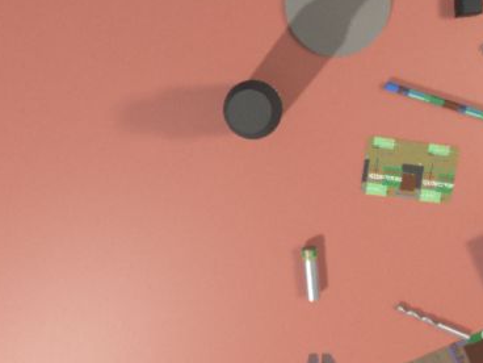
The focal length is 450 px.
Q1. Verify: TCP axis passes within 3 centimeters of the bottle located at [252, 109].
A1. no

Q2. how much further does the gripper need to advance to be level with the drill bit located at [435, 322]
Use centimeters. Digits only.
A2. 29.4

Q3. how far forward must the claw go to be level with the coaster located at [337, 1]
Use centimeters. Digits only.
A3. 30.3

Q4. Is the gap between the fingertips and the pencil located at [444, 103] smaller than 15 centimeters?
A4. no

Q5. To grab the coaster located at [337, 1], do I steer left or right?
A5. right

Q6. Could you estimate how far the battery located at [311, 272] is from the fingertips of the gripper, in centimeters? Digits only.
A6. 30.5

